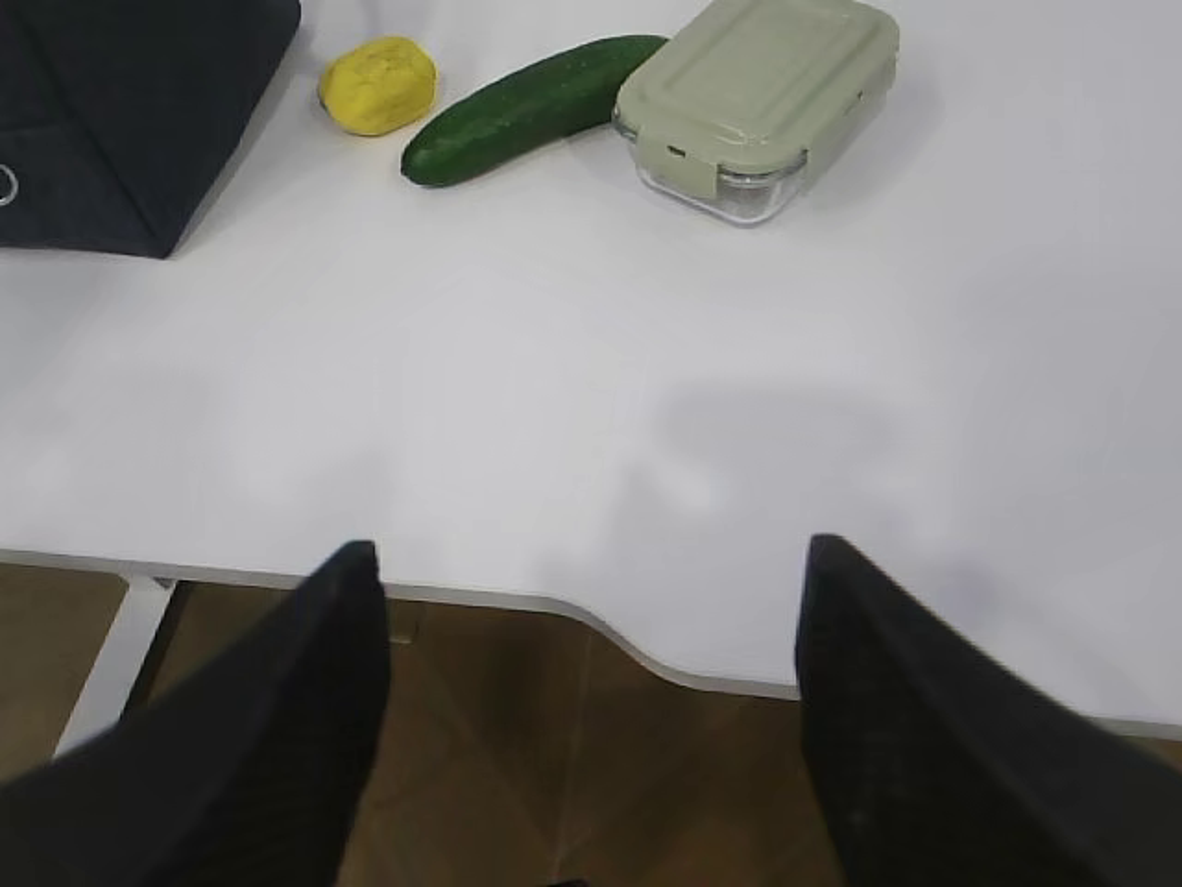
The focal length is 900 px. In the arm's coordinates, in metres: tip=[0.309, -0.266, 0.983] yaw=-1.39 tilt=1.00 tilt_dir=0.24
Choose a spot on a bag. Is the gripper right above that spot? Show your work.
Bag: pixel (130, 97)
Spot straight below the gripper: (638, 838)
Error right in the image ≈ -0.234 m
Error up in the image ≈ 0.332 m
Image right, in the arm's axes = (cos(yaw), sin(yaw)) = (cos(-1.39), sin(-1.39)) = (0.180, -0.984)
Image up, in the arm's axes = (-sin(yaw), cos(yaw)) = (0.984, 0.180)
Move = error right × image right + error up × image up = -0.234 × (0.180, -0.984) + 0.332 × (0.984, 0.180) = (0.285, 0.290) m
New position = tip + move = (0.309, -0.266) + (0.285, 0.290) = (0.594, 0.024) m
Length of the move = √(0.285² + 0.290²) = 0.407 m
Lined up (within 0.02 m)? 0.407 ≥ 0.02, so no
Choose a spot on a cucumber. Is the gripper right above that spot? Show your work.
Cucumber: pixel (560, 97)
Spot straight below the gripper: (638, 838)
Error right in the image ≈ -0.027 m
Error up in the image ≈ 0.365 m
Image right, in the arm's axes = (cos(yaw), sin(yaw)) = (cos(-1.39), sin(-1.39)) = (0.180, -0.984)
Image up, in the arm's axes = (-sin(yaw), cos(yaw)) = (0.984, 0.180)
Move = error right × image right + error up × image up = -0.027 × (0.180, -0.984) + 0.365 × (0.984, 0.180) = (0.354, 0.092) m
New position = tip + move = (0.309, -0.266) + (0.354, 0.092) = (0.663, -0.174) m
Length of the move = √(0.354² + 0.092²) = 0.366 m
Lined up (within 0.02 m)? 0.366 ≥ 0.02, so no
